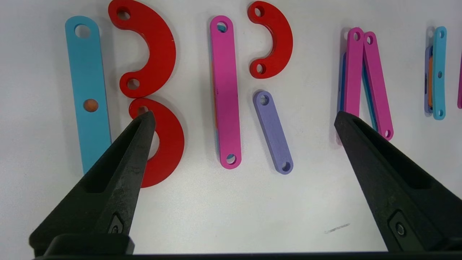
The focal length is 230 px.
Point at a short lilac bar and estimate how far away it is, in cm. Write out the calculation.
Pixel: (273, 132)
Opposite edges: (259, 90), (286, 174)
Span in the image = √((286 − 259)² + (174 − 90)²) = 88 px
Actual span ≈ 8.8 cm
Depth = focal length × actual span ÷ span in the image = 230 × 8.8 ÷ 88 = 23.0 cm
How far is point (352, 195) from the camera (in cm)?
28.1
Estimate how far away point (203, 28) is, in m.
0.198
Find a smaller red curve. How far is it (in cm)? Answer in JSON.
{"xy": [275, 39], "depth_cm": 21.7}
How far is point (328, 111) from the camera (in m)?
0.255
